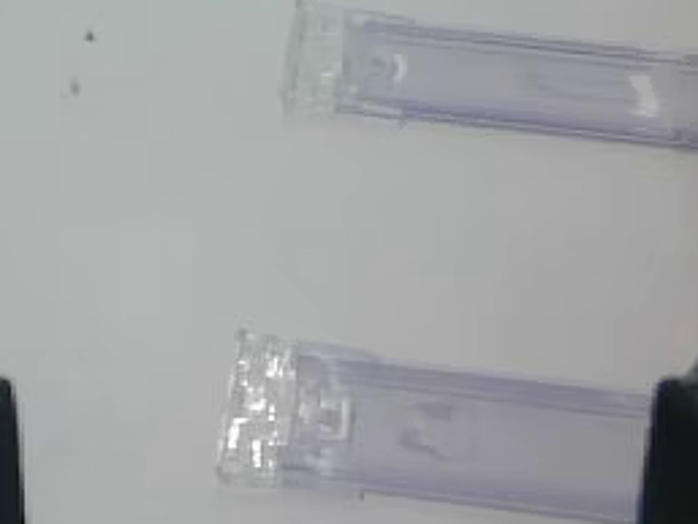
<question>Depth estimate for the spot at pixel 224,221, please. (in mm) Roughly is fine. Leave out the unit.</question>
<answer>368</answer>
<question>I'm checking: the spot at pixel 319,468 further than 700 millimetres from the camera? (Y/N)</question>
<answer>N</answer>
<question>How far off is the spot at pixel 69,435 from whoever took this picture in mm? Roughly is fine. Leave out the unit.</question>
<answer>335</answer>
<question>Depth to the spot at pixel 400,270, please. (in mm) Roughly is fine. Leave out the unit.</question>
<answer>362</answer>
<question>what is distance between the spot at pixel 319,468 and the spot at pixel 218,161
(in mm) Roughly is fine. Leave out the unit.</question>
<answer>96</answer>
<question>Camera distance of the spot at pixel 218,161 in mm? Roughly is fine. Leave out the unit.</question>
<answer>378</answer>
